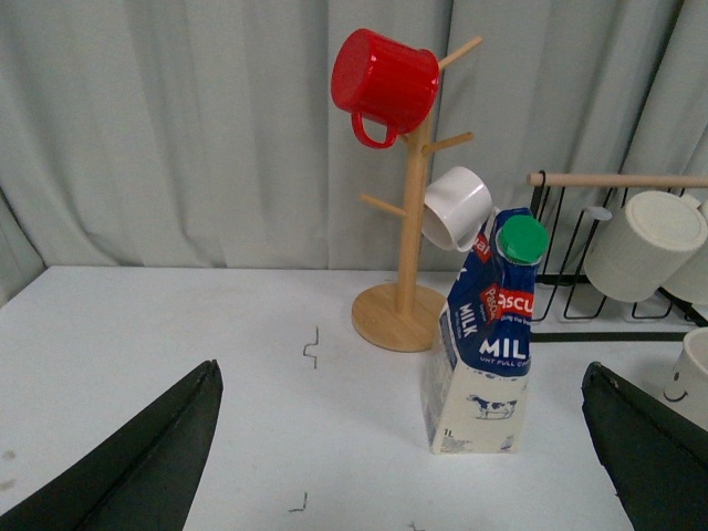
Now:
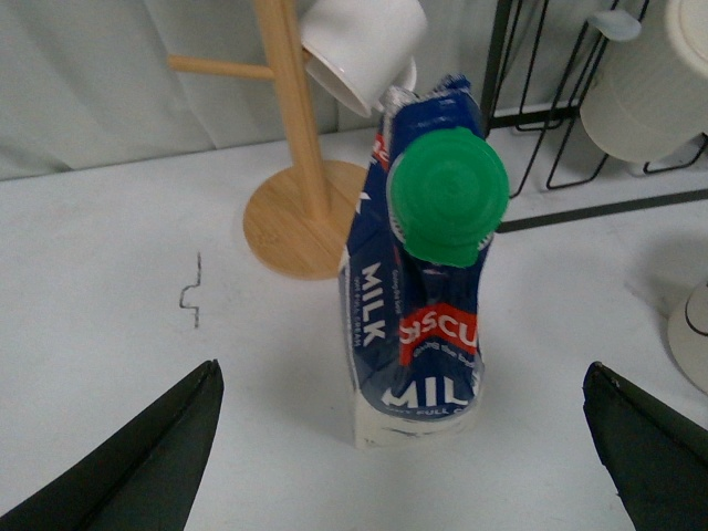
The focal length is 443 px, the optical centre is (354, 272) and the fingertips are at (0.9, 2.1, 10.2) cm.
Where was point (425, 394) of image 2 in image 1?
[503, 348]
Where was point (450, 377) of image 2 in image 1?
[517, 338]
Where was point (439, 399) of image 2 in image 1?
[510, 354]
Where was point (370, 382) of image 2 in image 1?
[470, 348]
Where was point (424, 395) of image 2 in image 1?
[503, 348]
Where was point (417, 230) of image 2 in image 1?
[512, 247]
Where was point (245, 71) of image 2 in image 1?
[394, 208]
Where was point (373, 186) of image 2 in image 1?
[470, 264]
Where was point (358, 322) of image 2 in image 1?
[459, 329]
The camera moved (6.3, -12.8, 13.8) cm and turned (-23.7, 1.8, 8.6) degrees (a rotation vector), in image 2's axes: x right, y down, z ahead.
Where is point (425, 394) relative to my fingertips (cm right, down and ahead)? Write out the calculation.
Match in image 1: (503, 348)
Lens distortion: small
With the camera's turn undone = (503, 348) rotated by (23.7, -1.8, -8.6) degrees = (487, 140)
Shift in y = 140 − 394 = -254 px
Pixels from centre = 140 − 272 = -132 px
Depth = (focal length × move down − pixels from centre × move ahead) ÷ shift = (443 × (-12.8) − (-132) × 13.8) ÷ (-254) = (-5670.4 − (-1821.6)) ÷ (-254) = -3848.8 ÷ (-254) = 15.2 cm
Right of the camera = (x − centre x) × depth ÷ focal length = (425 − 354) × 15.2 ÷ 443 = 2.4 cm
Down from the camera = (y − centre y) × depth ÷ focal length = (394 − 272) × 15.2 ÷ 443 = 4.2 cm
Offset = (right, down, depth) − fingertips = (2.4, 4.2, 15.2) − (0.9, 2.1, 10.2) = (1.5, 2.1, 5.0) cm
Would closing now pinch that exact spot? no
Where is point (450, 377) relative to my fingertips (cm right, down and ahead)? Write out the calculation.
Match in image 1: (517, 338)
Lens distortion: small
With the camera's turn undone = (517, 338) rotated by (23.7, -1.8, -8.6) degrees = (501, 127)
Shift in y = 127 − 377 = -250 px
Pixels from centre = 127 − 272 = -145 px
Depth = (focal length × move down − pixels from centre × move ahead) ÷ shift = (443 × (-12.8) − (-145) × 13.8) ÷ (-250) = (-5670.4 − (-2001)) ÷ (-250) = -3669.4 ÷ (-250) = 14.7 cm
Right of the camera = (x − centre x) × depth ÷ focal length = (450 − 354) × 14.7 ÷ 443 = 3.2 cm
Down from the camera = (y − centre y) × depth ÷ focal length = (377 − 272) × 14.7 ÷ 443 = 3.5 cm
Offset = (right, down, depth) − fingertips = (3.2, 3.5, 14.7) − (0.9, 2.1, 10.2) = (2.3, 1.4, 4.5) cm
Would closing now pinch that exact spot? no
